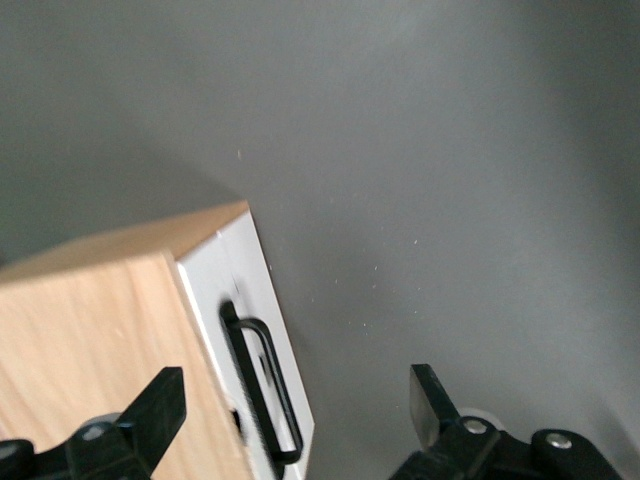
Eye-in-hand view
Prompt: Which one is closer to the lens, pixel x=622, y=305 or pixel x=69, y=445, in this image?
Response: Pixel x=69, y=445

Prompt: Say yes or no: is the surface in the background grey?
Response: Yes, the background surface is grey.

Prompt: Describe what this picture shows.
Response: A wooden box-like unit with a white front and a black handle sits on a plain grey surface, with two black gripper fingers at the bottom of the view.

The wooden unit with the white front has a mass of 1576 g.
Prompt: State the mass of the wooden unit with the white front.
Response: 1576 g

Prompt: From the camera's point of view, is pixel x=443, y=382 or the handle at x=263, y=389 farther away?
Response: Pixel x=443, y=382

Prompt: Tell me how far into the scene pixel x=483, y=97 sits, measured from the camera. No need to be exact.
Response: 42 cm

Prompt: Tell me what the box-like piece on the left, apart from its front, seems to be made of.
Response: It seems to be made of light-coloured wood.

